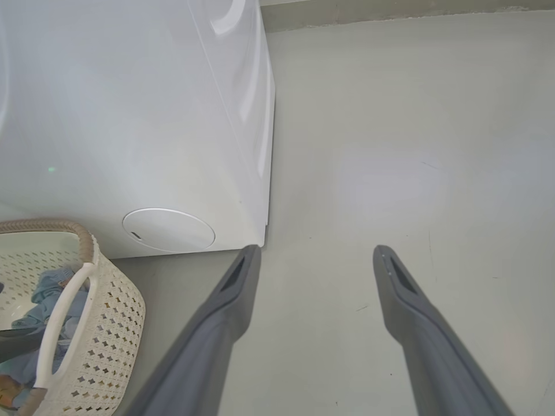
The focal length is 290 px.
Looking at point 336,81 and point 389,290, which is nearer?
point 389,290

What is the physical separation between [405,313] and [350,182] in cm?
40.4

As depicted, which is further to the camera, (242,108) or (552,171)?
(552,171)

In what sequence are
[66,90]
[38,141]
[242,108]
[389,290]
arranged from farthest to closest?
[242,108]
[38,141]
[66,90]
[389,290]

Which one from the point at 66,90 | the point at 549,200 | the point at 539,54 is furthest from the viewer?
the point at 539,54

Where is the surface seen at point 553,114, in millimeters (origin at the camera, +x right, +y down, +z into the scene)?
(508, -173, 466)

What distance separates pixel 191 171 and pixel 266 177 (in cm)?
17.8

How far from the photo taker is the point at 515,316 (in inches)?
11.83

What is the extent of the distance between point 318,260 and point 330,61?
54.3 centimetres

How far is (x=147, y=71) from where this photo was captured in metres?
0.196

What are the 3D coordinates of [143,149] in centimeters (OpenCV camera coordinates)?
(-11.4, -4.9, 25.4)

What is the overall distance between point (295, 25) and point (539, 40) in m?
0.629

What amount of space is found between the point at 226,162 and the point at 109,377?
9.97 inches

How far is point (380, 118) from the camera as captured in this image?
544mm

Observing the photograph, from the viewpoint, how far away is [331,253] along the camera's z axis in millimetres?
394

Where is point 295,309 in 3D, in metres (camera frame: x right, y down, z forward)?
(0.023, 0.127, 0.360)

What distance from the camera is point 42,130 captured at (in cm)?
24.1

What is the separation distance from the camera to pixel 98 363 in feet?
0.951

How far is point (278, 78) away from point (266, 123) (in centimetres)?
27.9

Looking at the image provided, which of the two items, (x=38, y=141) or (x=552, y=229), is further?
(x=552, y=229)

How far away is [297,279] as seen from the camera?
0.383 metres

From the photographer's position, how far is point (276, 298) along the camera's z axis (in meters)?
0.373

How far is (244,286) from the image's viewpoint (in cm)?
8.4
